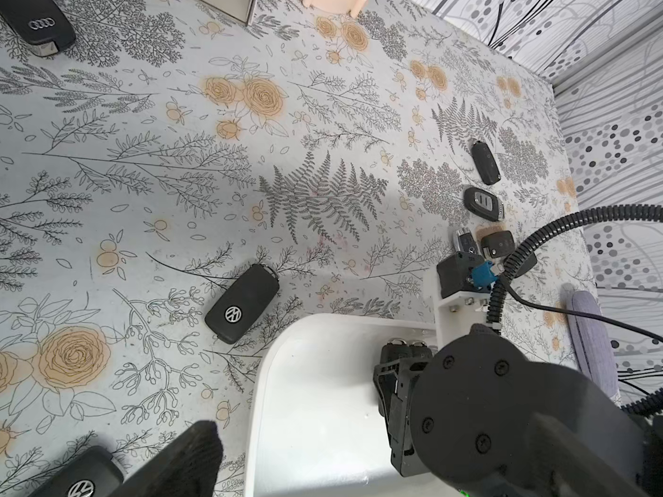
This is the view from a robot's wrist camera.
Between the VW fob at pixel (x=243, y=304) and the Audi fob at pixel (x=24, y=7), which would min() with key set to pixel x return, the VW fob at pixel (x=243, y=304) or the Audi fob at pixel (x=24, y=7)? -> the Audi fob
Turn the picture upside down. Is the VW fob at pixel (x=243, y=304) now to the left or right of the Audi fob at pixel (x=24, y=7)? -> left
